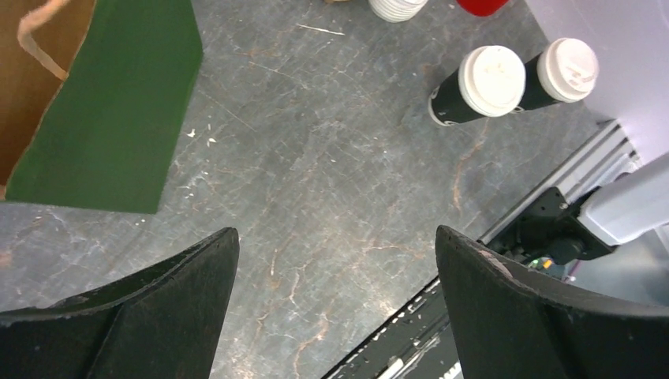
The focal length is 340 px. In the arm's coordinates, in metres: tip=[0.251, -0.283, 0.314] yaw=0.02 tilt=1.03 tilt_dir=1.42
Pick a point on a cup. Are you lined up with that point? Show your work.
Cup: at (480, 92)
Going straight down, the gripper lands at: (272, 233)
Gap right in the picture ~ 0.233 m
Gap up in the picture ~ 0.168 m
Picture right, in the arm's axes = (cos(yaw), sin(yaw)) = (cos(0.02), sin(0.02)) = (1.000, 0.020)
Picture up, in the arm's axes = (-sin(yaw), cos(yaw)) = (-0.020, 1.000)
Move = gap right * picture right + gap up * picture up = 0.233 * (1.000, 0.020) + 0.168 * (-0.020, 1.000) = (0.230, 0.173) m
New position = tip + move = (0.251, -0.283) + (0.230, 0.173) = (0.481, -0.110) m
Length of the move = sqrt(0.230**2 + 0.173**2) = 0.288 m
Lined up (within 0.02 m)? 0.288 >= 0.02, so no
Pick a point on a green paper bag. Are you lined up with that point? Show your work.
Green paper bag: at (91, 125)
Going straight down, the gripper lands at: (272, 233)
Gap right in the picture ~ -0.124 m
Gap up in the picture ~ 0.061 m
Picture right, in the arm's axes = (cos(yaw), sin(yaw)) = (cos(0.02), sin(0.02)) = (1.000, 0.020)
Picture up, in the arm's axes = (-sin(yaw), cos(yaw)) = (-0.020, 1.000)
Move = gap right * picture right + gap up * picture up = -0.124 * (1.000, 0.020) + 0.061 * (-0.020, 1.000) = (-0.125, 0.059) m
New position = tip + move = (0.251, -0.283) + (-0.125, 0.059) = (0.126, -0.224) m
Length of the move = sqrt((-0.125)**2 + 0.059**2) = 0.138 m
Lined up (within 0.02 m)? 0.138 >= 0.02, so no
